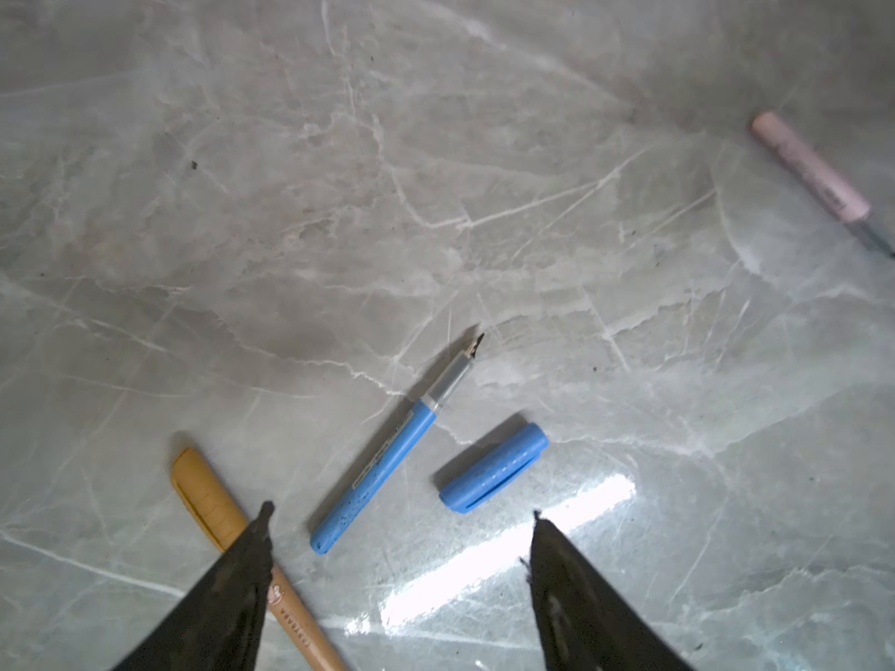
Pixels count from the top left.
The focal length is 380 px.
<question>From the camera's view, does putting your hand on the left side of the brown pen at (210, 504) and pushing move the brown pen at (210, 504) toward the pink pen at (838, 195)?
A) no
B) yes</question>
<answer>B</answer>
<question>The gripper is over the pink pen at (838, 195) and must go to the blue pen at (419, 420). Which way across the image should it move, right or left?
A) right
B) left</question>
<answer>B</answer>
<question>To move the brown pen at (210, 504) toward the middle of the image, do I slide it right or left?
A) right
B) left</question>
<answer>A</answer>
